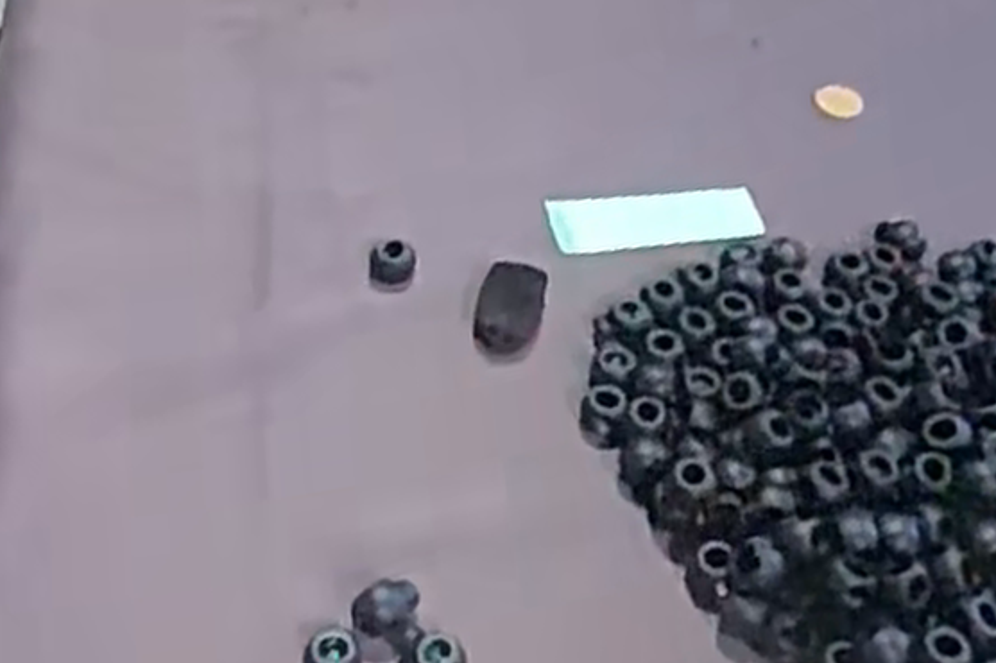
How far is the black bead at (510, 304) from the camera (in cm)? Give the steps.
Edge pixels: (510, 261), (510, 359)
Real span: about 3.3 cm
Span in the image = 359 - 261 = 98 px
Focal length: about 1400 px
Distance = focal length * real span / span in the image = 1400 * 3.3 / 98 = 47.1 cm
